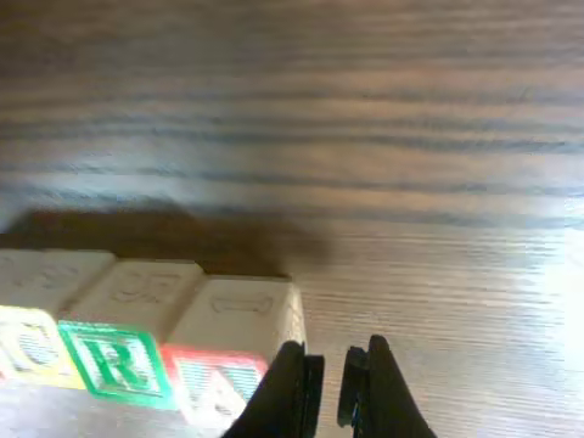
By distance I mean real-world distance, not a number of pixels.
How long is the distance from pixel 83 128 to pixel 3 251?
0.208 feet

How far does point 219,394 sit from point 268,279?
0.114 feet

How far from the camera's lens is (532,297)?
0.104 m

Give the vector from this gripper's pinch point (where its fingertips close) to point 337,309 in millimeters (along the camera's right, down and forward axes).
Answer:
(11, -6, 27)

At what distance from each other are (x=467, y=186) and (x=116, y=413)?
17.9 cm

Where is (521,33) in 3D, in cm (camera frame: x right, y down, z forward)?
(4.6, -3.8, 7.7)

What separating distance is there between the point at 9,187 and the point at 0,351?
0.167 ft

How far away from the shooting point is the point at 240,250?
12.0 centimetres

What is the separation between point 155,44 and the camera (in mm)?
97

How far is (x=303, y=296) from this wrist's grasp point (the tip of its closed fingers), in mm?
30

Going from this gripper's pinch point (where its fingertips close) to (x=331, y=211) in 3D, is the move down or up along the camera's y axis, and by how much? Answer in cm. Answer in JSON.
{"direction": "up", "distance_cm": 3.7}

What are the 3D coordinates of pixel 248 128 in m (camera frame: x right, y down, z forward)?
(-0.011, -0.023, 0.101)

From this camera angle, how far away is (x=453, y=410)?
13.0cm

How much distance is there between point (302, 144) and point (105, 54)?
0.055m

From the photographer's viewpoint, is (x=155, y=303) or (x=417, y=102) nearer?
(x=417, y=102)

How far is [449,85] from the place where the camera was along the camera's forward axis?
8.5cm

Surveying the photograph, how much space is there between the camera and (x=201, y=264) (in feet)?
0.415

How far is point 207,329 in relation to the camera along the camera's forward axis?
10.7cm

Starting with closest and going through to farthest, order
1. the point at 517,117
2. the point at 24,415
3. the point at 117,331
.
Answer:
the point at 517,117
the point at 117,331
the point at 24,415

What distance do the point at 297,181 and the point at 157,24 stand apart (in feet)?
0.165

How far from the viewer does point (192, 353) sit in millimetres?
103

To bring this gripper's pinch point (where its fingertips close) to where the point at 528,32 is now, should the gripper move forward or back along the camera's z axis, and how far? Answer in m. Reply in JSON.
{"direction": "back", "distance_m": 0.018}

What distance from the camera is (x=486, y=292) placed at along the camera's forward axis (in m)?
0.106

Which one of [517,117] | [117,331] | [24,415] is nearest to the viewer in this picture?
[517,117]

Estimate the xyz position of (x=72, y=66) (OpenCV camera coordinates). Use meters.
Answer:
(-0.057, -0.040, 0.105)

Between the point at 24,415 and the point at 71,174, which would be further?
the point at 24,415

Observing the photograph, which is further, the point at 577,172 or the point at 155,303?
the point at 155,303
